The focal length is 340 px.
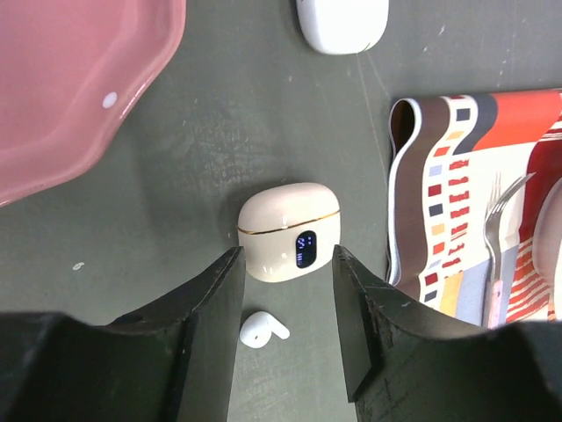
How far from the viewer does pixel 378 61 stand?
7.51 inches

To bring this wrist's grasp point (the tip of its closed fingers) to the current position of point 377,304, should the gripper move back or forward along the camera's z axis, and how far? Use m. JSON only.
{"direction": "back", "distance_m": 0.063}

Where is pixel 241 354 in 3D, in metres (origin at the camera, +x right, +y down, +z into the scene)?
(-0.024, 0.076, 0.183)

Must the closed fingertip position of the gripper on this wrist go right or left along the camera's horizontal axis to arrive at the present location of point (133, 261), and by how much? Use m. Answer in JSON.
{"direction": "left", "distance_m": 0.065}

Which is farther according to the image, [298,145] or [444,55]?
[444,55]

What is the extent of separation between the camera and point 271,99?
162 mm

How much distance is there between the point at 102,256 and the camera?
137 millimetres

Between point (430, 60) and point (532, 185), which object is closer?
point (430, 60)

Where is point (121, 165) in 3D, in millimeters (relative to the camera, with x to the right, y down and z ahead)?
(-64, -18, 134)

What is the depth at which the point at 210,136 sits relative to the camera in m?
0.150

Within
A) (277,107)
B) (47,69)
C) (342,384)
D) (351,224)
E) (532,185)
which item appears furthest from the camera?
(532,185)

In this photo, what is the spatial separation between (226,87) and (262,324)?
115mm

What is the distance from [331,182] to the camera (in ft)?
0.626

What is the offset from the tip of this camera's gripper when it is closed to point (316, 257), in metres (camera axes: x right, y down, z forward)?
(0.014, 0.003, 0.016)

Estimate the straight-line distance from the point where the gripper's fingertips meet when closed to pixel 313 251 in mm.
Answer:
18

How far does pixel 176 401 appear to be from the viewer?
6.8 cm

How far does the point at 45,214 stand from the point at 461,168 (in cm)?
25.2

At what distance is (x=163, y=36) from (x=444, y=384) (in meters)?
0.122

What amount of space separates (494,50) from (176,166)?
0.243 meters

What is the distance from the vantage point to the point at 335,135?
18.5cm

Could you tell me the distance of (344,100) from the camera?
0.184m

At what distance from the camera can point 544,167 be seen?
12.53 inches

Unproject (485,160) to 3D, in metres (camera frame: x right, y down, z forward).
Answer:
(0.154, -0.039, 0.263)

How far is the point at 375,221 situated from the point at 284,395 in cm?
12.0

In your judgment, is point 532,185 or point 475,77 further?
point 532,185

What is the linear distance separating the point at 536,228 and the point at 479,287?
0.099 m

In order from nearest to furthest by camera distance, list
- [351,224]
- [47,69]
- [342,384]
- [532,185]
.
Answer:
[47,69], [351,224], [342,384], [532,185]
